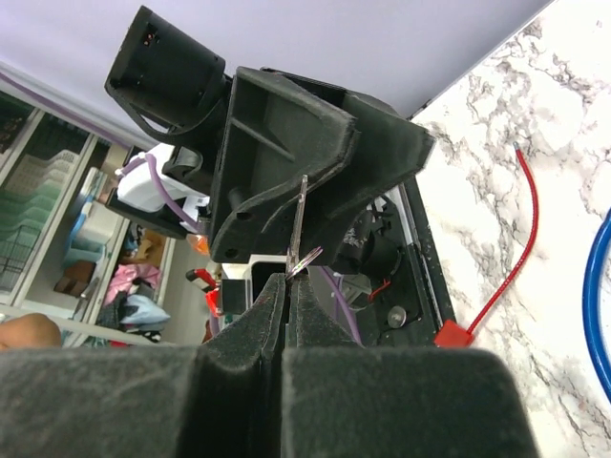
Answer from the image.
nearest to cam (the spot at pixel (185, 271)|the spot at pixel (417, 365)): the spot at pixel (417, 365)
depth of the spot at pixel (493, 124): 0.505 metres
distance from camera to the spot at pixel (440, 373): 0.032 metres
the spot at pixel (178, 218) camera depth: 0.528 metres
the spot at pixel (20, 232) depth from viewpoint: 1.890 metres
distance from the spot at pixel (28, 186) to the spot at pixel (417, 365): 2.582 metres
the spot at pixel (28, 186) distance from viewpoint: 2.066 metres
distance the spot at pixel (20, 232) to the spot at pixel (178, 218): 1.872 metres
